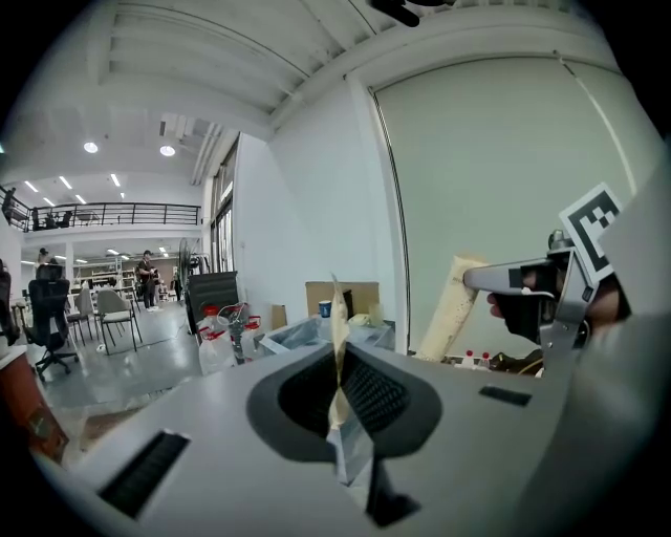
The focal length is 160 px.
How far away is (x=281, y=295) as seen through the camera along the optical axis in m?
1.479

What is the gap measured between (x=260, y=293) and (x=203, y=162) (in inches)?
172.16

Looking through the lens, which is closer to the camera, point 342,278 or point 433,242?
point 433,242

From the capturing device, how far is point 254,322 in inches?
45.63

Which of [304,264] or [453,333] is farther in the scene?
[304,264]

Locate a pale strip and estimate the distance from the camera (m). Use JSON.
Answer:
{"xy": [450, 307], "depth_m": 0.188}

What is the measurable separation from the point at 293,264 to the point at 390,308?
873 millimetres

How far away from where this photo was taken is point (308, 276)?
47.47 inches

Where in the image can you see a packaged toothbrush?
[339,361]

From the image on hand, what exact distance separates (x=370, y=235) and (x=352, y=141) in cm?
64.0

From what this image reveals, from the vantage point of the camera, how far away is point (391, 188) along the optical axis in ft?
2.479

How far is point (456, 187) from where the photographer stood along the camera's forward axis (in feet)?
2.045

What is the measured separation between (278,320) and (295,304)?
1.030 ft

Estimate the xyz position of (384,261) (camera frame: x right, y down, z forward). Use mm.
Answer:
(249, -35, 804)

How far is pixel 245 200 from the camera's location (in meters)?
1.894

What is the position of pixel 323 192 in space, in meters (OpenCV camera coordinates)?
(-0.092, -0.530, 1.035)

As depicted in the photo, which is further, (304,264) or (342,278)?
(304,264)

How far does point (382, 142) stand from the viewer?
2.499ft

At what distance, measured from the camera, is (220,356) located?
2.716 ft
